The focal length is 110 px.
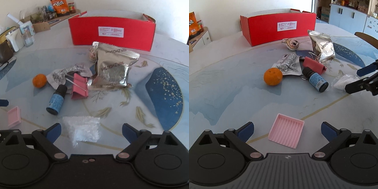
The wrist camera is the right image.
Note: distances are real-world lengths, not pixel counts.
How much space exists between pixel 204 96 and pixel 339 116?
285 mm

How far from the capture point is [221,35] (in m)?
0.920

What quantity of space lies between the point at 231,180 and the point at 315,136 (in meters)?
0.134

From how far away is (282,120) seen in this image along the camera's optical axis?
0.532 feet

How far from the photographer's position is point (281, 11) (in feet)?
1.478

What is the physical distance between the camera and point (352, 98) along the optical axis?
0.191 m

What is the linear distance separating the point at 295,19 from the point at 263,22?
124 millimetres

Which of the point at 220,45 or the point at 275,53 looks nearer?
the point at 275,53

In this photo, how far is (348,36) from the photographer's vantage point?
476 millimetres

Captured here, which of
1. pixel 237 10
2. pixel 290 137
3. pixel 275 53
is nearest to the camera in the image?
pixel 290 137

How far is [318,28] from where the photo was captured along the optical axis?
0.521 m

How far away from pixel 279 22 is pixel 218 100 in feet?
1.028

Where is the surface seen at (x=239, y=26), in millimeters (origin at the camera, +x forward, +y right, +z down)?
(953, -482, -736)

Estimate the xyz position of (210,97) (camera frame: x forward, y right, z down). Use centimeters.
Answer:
(20.2, -16.2, 0.5)

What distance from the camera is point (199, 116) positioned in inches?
6.72

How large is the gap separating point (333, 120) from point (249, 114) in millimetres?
141

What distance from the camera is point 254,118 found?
0.557ft

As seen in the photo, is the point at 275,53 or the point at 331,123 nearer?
the point at 331,123

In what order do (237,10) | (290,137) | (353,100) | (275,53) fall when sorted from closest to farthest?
(290,137)
(353,100)
(275,53)
(237,10)

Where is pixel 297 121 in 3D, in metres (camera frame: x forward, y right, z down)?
(0.159, 0.021, 0.040)

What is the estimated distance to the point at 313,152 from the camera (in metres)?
0.131

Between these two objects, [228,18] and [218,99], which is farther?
[228,18]

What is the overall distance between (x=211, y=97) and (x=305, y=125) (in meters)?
0.201
